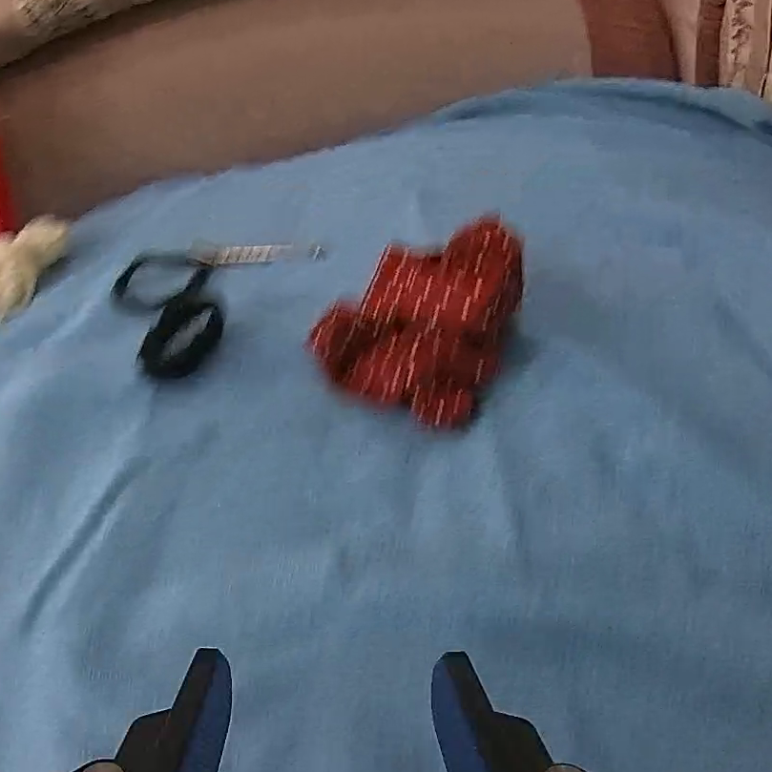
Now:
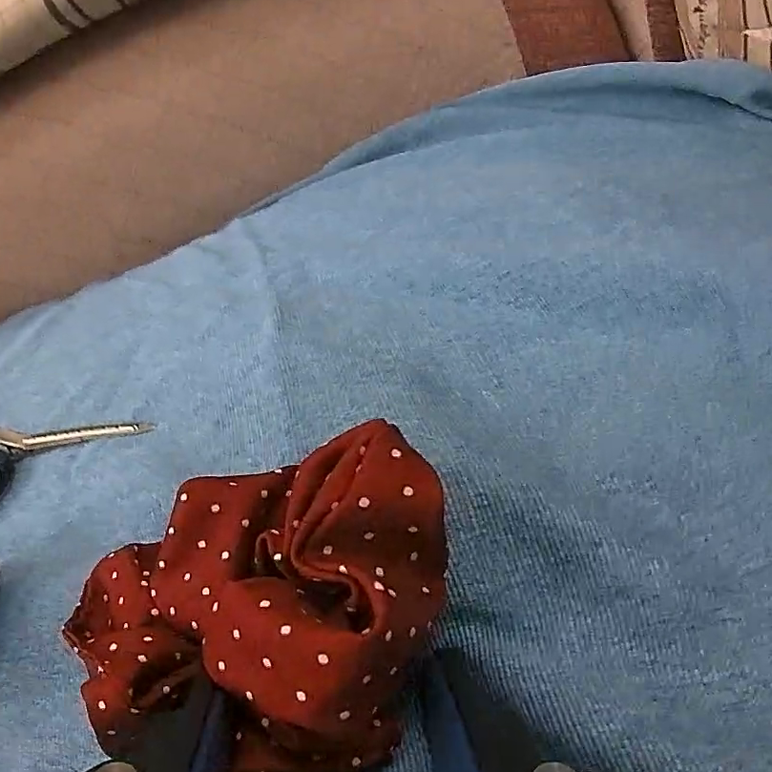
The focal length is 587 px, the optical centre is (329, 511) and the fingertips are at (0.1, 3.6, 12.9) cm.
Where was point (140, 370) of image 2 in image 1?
[311, 223]
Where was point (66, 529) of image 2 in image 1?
[269, 304]
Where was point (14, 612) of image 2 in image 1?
[236, 342]
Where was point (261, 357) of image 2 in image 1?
[410, 225]
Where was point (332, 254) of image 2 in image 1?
[451, 174]
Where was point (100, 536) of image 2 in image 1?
[305, 306]
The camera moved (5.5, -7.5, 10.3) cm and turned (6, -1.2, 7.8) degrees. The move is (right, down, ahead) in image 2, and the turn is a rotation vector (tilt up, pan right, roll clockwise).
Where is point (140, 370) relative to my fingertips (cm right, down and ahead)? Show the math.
Same point in image 1: (311, 223)
Lens distortion: significant, but it mostly cancels in the depth
With the camera's turn undone = (311, 223) rotated by (-6, 1.2, -7.8) degrees = (291, 300)
Disparity in x = 291 - 140 = 151 px
Pixels from centre = 291 - 329 = -38 px
Depth = (focal length * move right - pixels from centre * move ahead) / disparity = (587 * 5.5 - (-38) * 10.3) / 151 = (3228.5 - (-391.4)) / 151 = 3619.9 / 151 = 24.0 cm
Right of the camera ≈ -8.2 cm
Down from the camera ≈ -6.1 cm
From the fingertips = (right, down, depth) - fingertips = (-8.2, -6.1, 24.0) - (0.1, 3.6, 12.9) = (-8.3, -9.7, 11.1) cm
Would the fingertips close on that exact spot? no
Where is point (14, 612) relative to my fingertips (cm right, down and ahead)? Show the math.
Same point in image 1: (236, 342)
Lens distortion: too large to triangulate
Estimated depth ≈ 16.9 cm
Right of the camera ≈ -10.2 cm
Down from the camera ≈ 3.3 cm
From the fingertips = (right, down, depth) - fingertips = (-10.2, 3.3, 16.9) - (0.1, 3.6, 12.9) = (-10.3, -0.3, 4.0) cm
Would the fingertips close on that exact spot? no
